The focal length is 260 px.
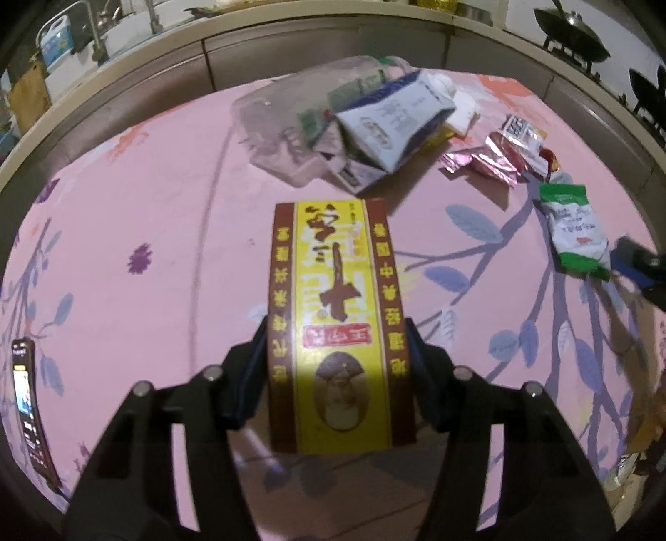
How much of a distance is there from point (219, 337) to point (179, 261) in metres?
0.063

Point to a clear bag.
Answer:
[291,124]

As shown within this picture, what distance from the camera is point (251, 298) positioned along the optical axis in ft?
0.449

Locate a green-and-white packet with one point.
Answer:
(574, 227)

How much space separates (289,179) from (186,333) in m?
0.127

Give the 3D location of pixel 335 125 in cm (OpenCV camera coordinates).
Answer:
(-0.1, -7.7, 12.9)

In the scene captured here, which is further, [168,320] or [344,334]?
[168,320]

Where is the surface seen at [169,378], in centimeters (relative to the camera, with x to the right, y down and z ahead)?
(-9.5, 6.5, 11.3)

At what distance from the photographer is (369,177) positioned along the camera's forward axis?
0.145 m

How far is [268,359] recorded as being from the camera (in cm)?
9.5

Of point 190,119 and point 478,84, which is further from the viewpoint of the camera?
point 478,84

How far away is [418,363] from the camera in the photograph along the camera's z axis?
0.089 metres

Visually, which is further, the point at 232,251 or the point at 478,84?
the point at 478,84

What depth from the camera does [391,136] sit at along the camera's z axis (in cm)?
13.0

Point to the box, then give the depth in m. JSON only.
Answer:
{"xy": [337, 325], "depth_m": 0.101}

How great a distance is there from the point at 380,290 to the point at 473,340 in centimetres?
6.6

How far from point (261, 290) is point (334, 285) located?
0.167 feet

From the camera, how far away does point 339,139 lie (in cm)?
13.6

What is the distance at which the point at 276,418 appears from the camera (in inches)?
3.36

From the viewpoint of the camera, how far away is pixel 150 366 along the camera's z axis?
0.115 meters
